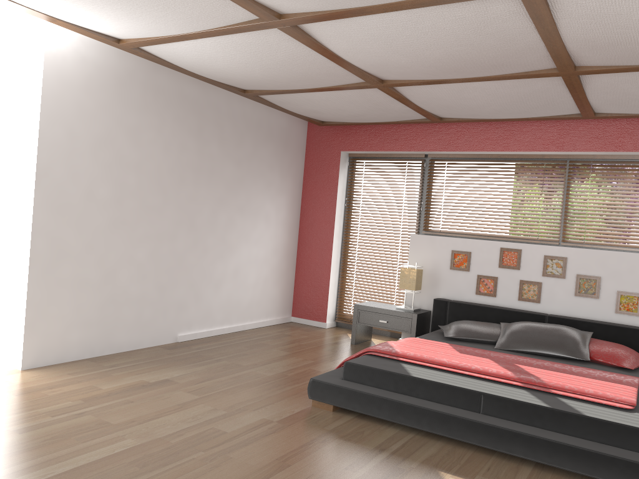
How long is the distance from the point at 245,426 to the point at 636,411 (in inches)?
87.1

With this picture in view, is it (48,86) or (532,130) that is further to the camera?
(532,130)

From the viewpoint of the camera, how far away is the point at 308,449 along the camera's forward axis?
2.96 metres

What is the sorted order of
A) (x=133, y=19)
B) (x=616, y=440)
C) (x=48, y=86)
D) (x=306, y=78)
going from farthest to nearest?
1. (x=306, y=78)
2. (x=48, y=86)
3. (x=133, y=19)
4. (x=616, y=440)

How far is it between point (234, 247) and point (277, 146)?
131 cm

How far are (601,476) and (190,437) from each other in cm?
212

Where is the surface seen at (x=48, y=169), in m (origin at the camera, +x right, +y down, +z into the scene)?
(-1.94, -0.50, 3.97)

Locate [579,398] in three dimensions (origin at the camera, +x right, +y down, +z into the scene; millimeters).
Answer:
(1515, 926, 3226)

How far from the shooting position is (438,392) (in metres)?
3.37

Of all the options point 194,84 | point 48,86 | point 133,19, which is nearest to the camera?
point 133,19

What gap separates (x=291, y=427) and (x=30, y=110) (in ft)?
9.35

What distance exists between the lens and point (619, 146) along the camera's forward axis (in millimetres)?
5015

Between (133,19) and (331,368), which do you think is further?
(331,368)

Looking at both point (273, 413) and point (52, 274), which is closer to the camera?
point (273, 413)

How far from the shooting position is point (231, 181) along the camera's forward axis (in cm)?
566

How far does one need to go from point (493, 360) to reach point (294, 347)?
2110 millimetres

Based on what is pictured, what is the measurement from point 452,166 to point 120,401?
4117 mm

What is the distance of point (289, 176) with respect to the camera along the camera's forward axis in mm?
6538

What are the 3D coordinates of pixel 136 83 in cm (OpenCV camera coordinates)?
(-151, -128, 455)

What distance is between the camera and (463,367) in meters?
3.65

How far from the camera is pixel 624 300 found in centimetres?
488

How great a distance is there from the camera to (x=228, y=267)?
18.8ft

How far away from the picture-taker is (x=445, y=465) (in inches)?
114
